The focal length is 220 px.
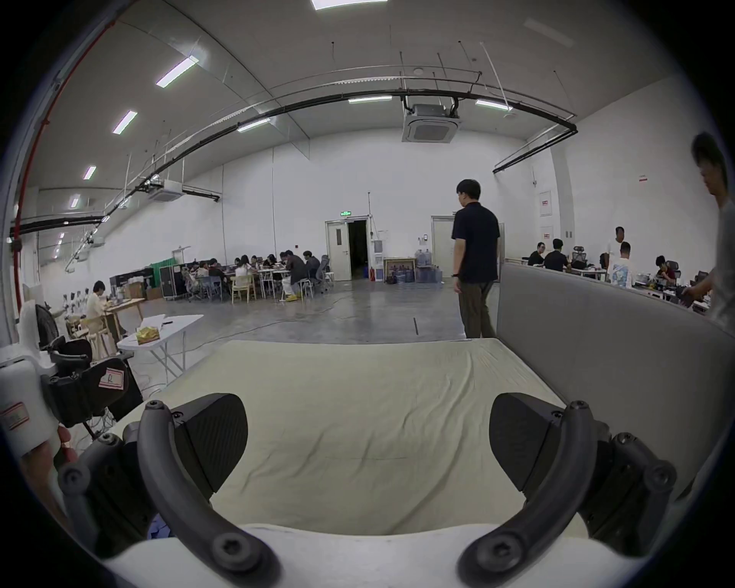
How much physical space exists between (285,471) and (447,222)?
743.7 cm

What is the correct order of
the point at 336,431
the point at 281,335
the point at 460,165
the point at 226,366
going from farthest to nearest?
the point at 460,165 → the point at 281,335 → the point at 226,366 → the point at 336,431

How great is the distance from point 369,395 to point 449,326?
7.629 ft

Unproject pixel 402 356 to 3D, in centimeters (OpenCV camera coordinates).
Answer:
(20.0, 35.1, 118.7)

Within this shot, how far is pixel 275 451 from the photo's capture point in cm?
55.3

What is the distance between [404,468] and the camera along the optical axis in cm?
49.7

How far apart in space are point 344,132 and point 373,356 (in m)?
7.942

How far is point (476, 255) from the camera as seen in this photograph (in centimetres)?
165.4

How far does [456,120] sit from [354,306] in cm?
394.7

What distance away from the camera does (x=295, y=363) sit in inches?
45.57

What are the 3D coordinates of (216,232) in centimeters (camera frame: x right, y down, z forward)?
(-615.5, -250.6, 728.7)

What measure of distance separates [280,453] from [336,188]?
748.9 centimetres

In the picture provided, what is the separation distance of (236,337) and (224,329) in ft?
1.751

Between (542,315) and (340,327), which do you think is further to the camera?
(340,327)

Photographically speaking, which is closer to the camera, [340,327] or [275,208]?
[340,327]

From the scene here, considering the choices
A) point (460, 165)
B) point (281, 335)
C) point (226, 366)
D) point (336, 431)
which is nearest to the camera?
point (336, 431)

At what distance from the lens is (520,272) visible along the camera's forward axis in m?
0.999

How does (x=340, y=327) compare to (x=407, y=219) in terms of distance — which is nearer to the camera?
(x=340, y=327)

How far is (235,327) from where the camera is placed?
320.2 cm

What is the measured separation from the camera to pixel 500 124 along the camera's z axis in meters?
4.944

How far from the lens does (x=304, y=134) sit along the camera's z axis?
19.694 ft

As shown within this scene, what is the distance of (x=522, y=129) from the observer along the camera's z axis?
486.9 centimetres

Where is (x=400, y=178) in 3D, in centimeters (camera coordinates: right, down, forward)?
(108.7, -385.5, 652.8)
